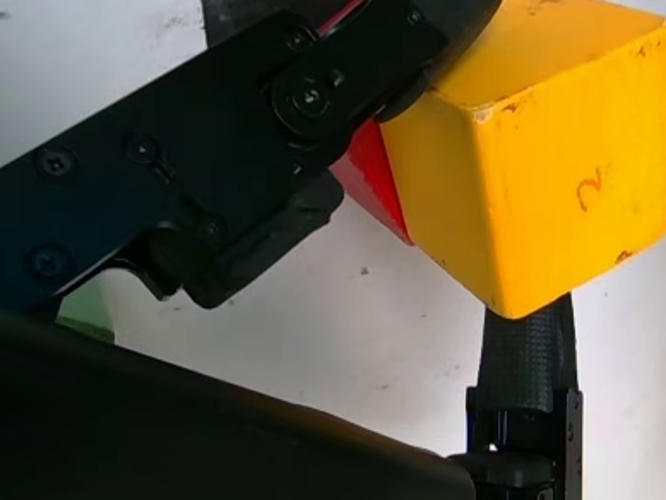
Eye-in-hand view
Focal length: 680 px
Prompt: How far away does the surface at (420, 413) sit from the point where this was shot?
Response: The surface at (420, 413) sits about 0.281 metres away.

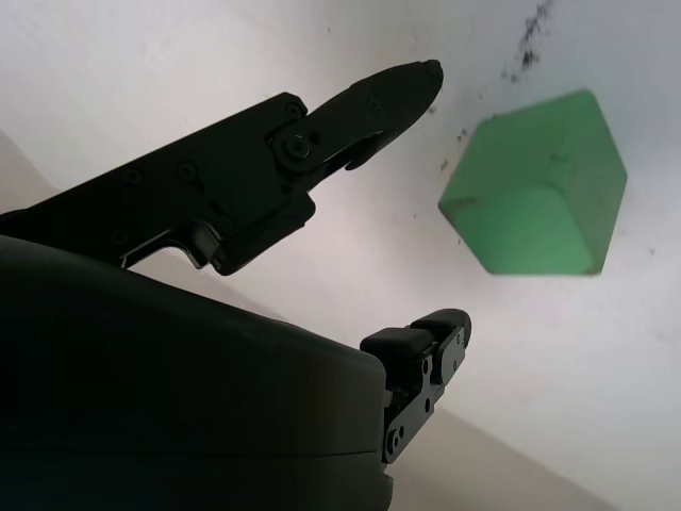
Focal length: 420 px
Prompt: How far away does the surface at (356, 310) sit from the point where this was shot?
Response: The surface at (356, 310) sits about 0.473 metres away.

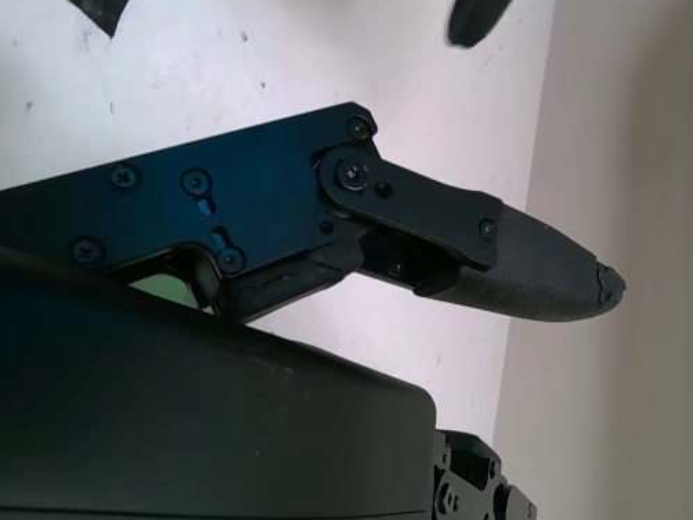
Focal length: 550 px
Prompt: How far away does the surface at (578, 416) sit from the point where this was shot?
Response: The surface at (578, 416) sits about 0.803 metres away.

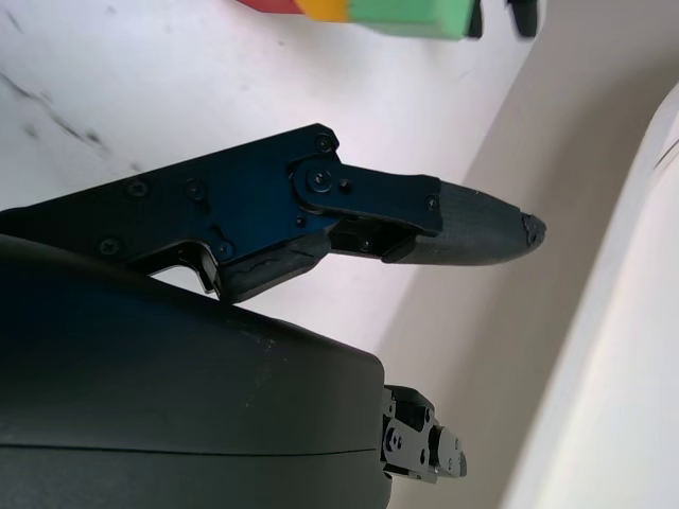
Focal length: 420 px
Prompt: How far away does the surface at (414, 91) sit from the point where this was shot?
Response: The surface at (414, 91) sits about 0.512 metres away.

